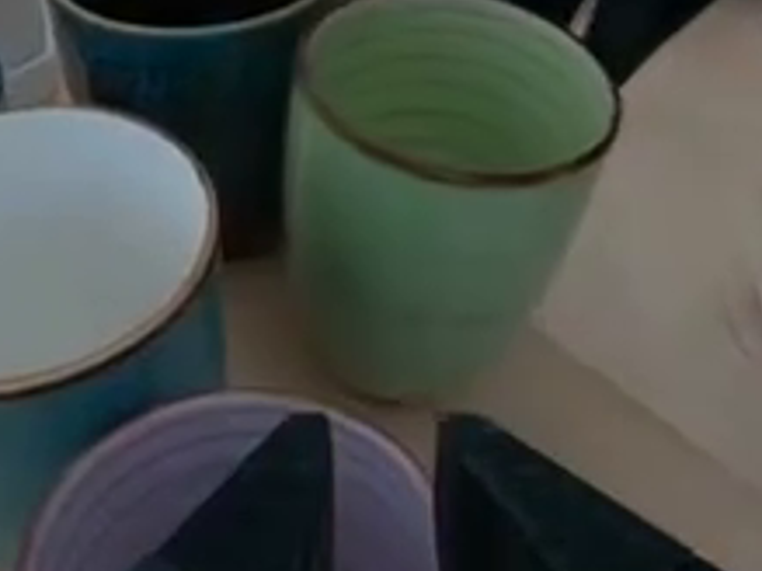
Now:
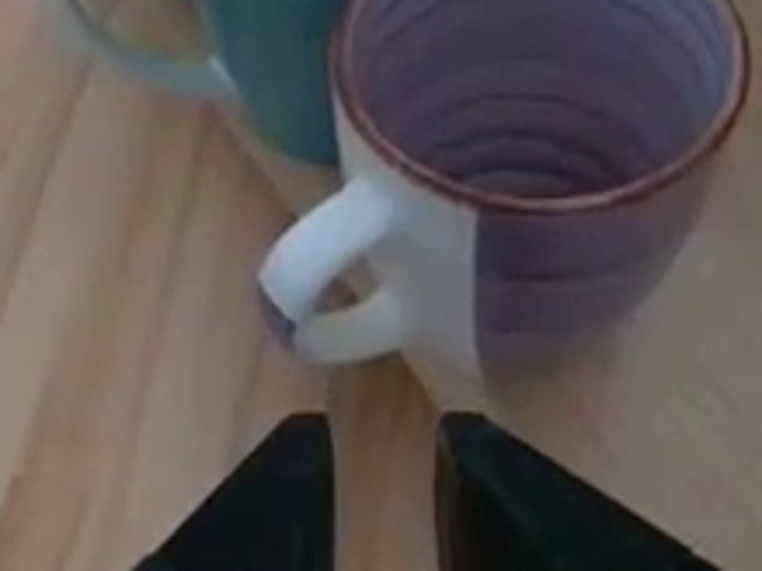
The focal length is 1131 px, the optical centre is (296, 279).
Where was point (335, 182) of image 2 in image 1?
out of view
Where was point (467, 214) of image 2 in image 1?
out of view
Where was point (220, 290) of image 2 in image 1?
out of view
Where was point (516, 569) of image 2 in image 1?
on the gripper
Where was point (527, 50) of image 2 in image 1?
hidden
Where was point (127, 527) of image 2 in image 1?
out of view
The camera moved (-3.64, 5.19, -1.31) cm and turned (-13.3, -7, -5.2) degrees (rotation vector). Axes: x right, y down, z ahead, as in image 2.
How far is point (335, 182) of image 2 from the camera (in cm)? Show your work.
Match in image 1: out of view, so can't triangulate
Depth by eye ≈ 34.5 cm
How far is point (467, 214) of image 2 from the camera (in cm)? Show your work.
Match in image 1: out of view, so can't triangulate
Depth by eye ≈ 22.2 cm
